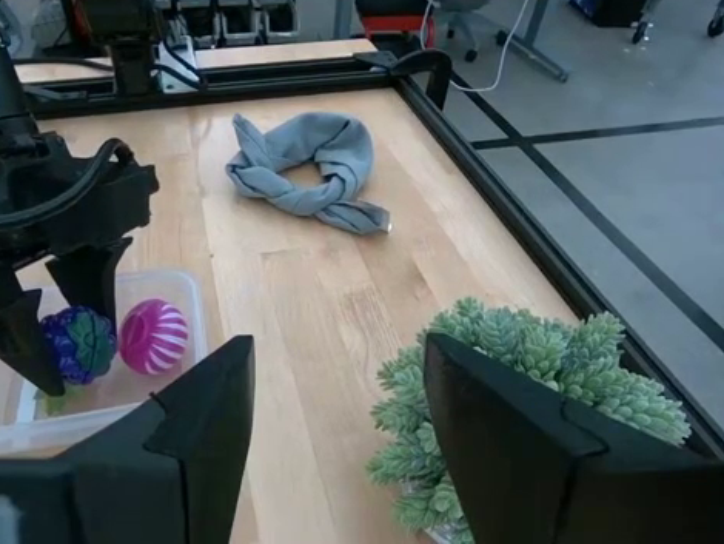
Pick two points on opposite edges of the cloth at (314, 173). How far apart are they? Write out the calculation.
Actual size ≈ 15.1 cm
Endpoints: (227, 173), (368, 173)
Apparent size = 368 - 227 = 141 px
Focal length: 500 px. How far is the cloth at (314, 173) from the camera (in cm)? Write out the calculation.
Depth = focal length * actual size / apparent size = 500 * 15.1 / 141 = 53.5 cm
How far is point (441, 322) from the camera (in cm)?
28.4
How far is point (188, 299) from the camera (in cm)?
37.8
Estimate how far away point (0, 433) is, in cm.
29.1
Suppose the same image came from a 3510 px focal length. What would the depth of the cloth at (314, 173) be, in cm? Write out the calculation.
Depth = focal length * actual size / apparent size = 3510 * 15.1 / 141 = 375.9 cm
